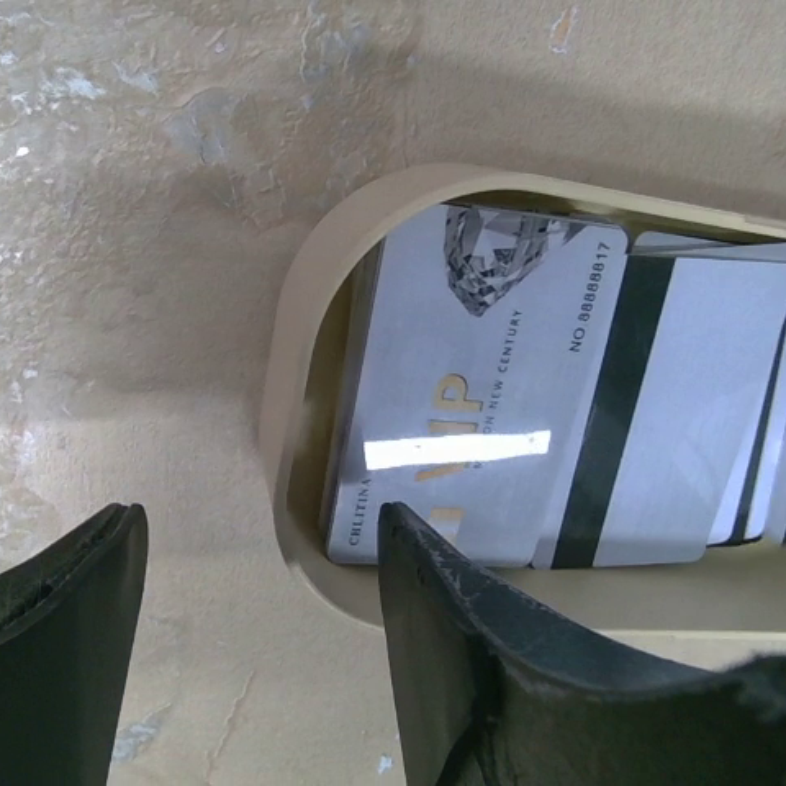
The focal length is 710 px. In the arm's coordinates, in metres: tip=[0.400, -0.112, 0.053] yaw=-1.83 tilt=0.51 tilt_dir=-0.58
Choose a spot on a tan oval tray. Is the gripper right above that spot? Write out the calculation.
Tan oval tray: at (300, 393)
Spot straight below the gripper: (241, 447)
Gap right in the image ≈ 0.006 m
Gap up in the image ≈ 0.031 m
Image right, in the arm's axes = (cos(yaw), sin(yaw)) = (cos(-1.83), sin(-1.83)) = (-0.256, -0.967)
Image up, in the arm's axes = (-sin(yaw), cos(yaw)) = (0.967, -0.256)
Move = gap right × image right + gap up × image up = 0.006 × (-0.256, -0.967) + 0.031 × (0.967, -0.256) = (0.028, -0.014) m
Goal = tip + move = (0.400, -0.112) + (0.028, -0.014) = (0.428, -0.126) m
Distance to move = √(0.028² + (-0.014)²) = 0.031 m
Lined up (within 0.02 m)? 0.031 ≥ 0.02, so no
